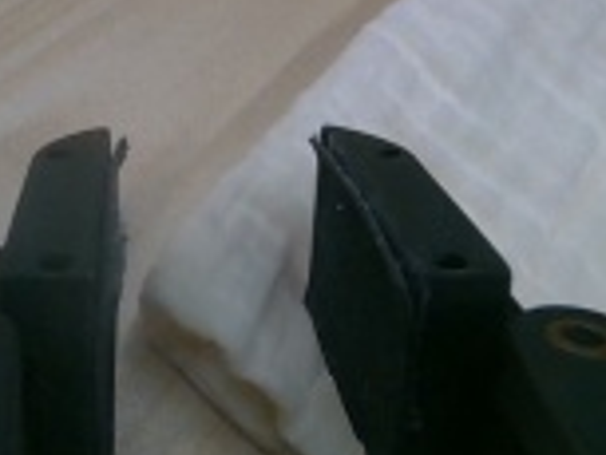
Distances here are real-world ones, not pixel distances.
Tell me the distance between point (164, 330) and point (429, 255). -> 5.0 centimeters
Which is closest to the camera between point (485, 124) and point (465, 417)? -> Point (465, 417), it seems.
Could you estimate how far point (219, 89) is from the camera? -> Roughly 13.7 centimeters.
How far off is point (299, 176) from whoever took this picture? -> Depth: 13.1 centimeters.
